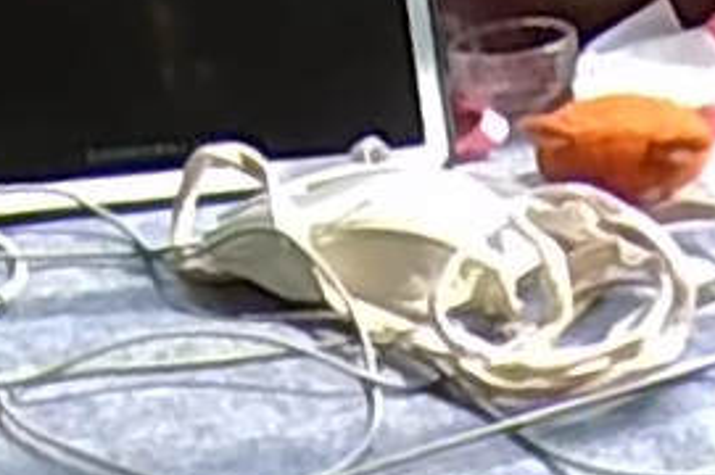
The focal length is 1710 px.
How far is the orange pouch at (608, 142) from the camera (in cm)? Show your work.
Edge pixels: (526, 121), (704, 167)
Real size ~ 7.0 cm
Apparent size = sqrt((704 - 526)**2 + (167 - 121)**2) = 184 px
Distance = focal length * real size / apparent size = 1710 * 7.0 / 184 = 65.1 cm
